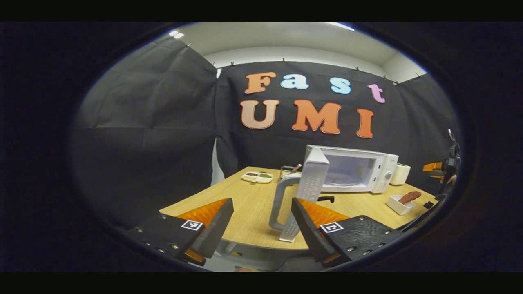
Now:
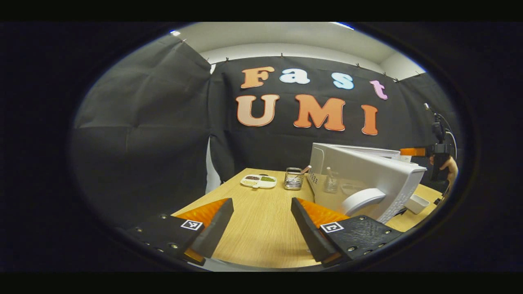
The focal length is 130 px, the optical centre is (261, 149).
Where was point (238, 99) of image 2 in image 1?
[242, 103]
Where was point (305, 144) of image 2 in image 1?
[302, 145]
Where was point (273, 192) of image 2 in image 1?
[269, 186]
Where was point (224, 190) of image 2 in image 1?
[226, 184]
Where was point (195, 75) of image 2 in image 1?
[202, 80]
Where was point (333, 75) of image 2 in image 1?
[331, 80]
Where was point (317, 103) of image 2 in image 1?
[314, 107]
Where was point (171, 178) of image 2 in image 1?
[181, 173]
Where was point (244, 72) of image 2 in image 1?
[248, 77]
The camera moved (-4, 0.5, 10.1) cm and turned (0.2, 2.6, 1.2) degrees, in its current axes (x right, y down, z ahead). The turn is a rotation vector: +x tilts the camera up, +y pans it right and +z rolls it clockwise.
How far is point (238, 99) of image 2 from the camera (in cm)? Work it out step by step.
Match in image 1: (242, 103)
Lens distortion: too large to triangulate
Estimated depth ≈ 95.5 cm
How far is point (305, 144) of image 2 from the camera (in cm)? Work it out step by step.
Match in image 1: (302, 145)
Lens distortion: small
Corrected for the turn = (302, 145) rotated by (-0.2, -2.6, -1.2) degrees = (296, 145)
Shift in x = 296 - 305 = -9 px, too small to triangulate
Estimated depth ≈ 85.5 cm
